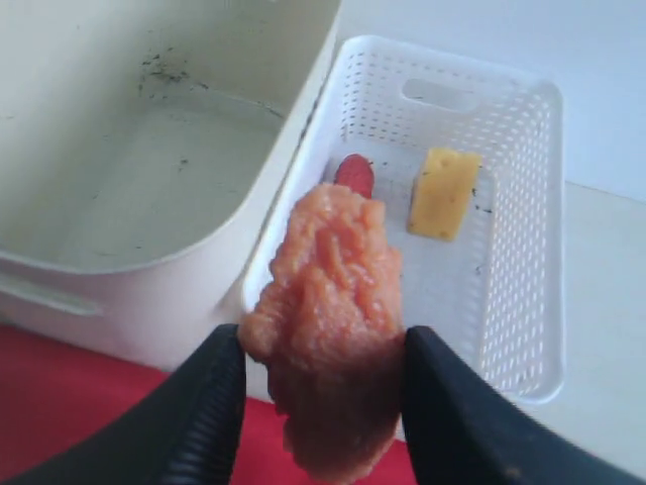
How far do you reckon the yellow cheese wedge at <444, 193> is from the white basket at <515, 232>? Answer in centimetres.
Around 4.9cm
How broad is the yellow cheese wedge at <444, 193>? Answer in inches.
Around 1.4in
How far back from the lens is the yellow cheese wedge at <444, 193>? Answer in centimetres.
Around 32.3cm
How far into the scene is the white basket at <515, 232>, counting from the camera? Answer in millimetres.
Around 310mm
